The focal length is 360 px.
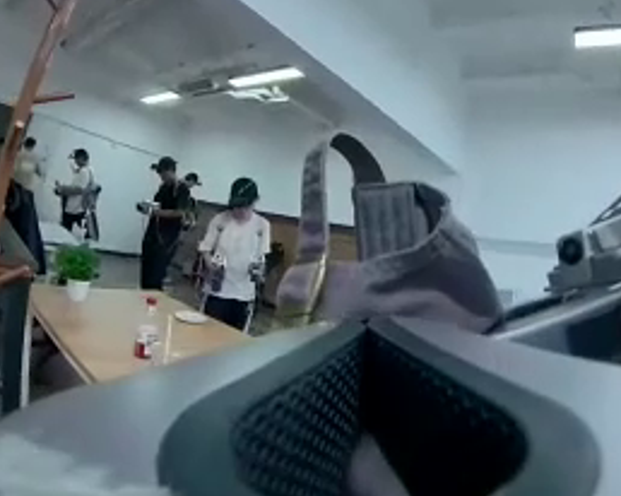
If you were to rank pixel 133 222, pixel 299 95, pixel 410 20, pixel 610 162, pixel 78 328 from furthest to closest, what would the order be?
pixel 133 222 → pixel 299 95 → pixel 610 162 → pixel 410 20 → pixel 78 328

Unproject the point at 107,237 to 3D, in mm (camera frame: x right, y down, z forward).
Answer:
(-3633, -40, 6303)

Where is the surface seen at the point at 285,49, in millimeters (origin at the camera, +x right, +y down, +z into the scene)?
(-143, -966, 1609)

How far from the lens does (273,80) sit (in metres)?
3.69

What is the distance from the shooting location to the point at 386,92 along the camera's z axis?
221.4 cm

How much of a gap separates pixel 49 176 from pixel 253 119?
11.804 feet

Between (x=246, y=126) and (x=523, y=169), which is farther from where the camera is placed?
(x=246, y=126)

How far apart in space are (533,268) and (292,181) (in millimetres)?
3357

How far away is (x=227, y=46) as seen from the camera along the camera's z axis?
411.1 centimetres

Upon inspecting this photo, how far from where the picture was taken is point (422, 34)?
2540mm

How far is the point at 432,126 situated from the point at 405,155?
1428 millimetres

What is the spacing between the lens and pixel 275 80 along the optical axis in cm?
369.2

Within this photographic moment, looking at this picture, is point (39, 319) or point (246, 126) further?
point (246, 126)

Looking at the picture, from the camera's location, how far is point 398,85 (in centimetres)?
233.4

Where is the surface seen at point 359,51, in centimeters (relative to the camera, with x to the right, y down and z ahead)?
(28.6, -115.5, 192.5)

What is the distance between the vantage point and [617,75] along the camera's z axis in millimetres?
2542

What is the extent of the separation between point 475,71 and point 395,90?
1.62 m

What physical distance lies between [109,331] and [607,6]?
3.63m

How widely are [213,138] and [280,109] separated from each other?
1506mm

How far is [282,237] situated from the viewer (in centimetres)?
528.2

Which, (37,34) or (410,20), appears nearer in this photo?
(410,20)

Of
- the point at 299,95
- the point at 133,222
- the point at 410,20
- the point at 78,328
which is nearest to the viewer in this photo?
the point at 78,328

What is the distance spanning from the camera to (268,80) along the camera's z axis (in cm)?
370.6
